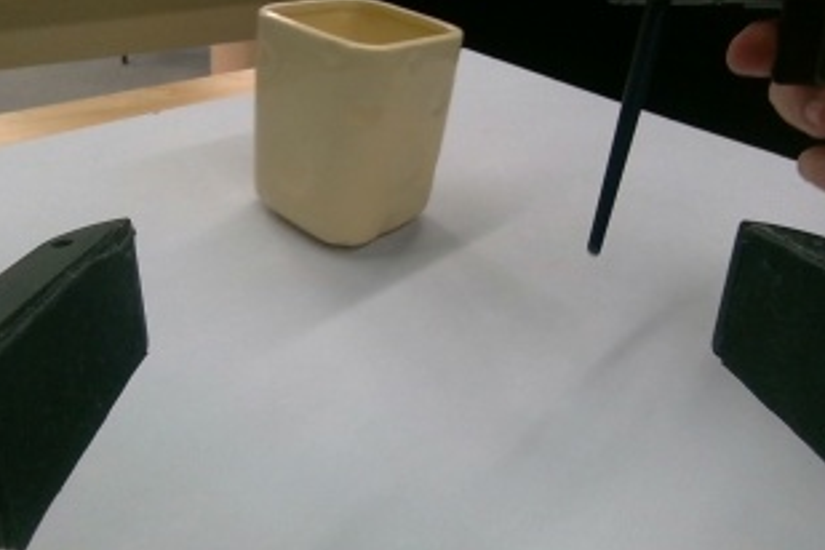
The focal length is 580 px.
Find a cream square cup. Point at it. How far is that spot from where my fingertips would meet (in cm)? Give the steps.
Where the fingertips would meet: at (420, 242), depth ≈ 11.2 cm
Cream square cup: at (359, 57), depth ≈ 25.2 cm
Ahead = object depth - fingertip depth = 25.2 - 11.2 = 14.0 cm
Right of the fingertips ≈ -1.4 cm
Down from the fingertips ≈ -7.8 cm
Total distance = √(ahead² + right² + down²) = √(14.0² + (-1.4)² + (-7.8)²) = 16.1 cm
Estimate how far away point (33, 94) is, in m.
2.170
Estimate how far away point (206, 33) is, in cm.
176.4
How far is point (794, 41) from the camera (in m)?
0.215
